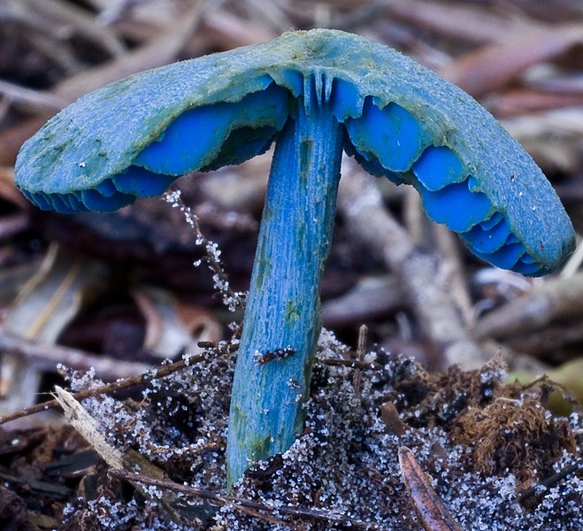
the mushroom stem located at (x=286, y=289) overall length	0.03 m
the twig located at (x=244, y=501) real-world length	0.02 m
the mushroom cap located at (x=258, y=109) depth	0.08 m
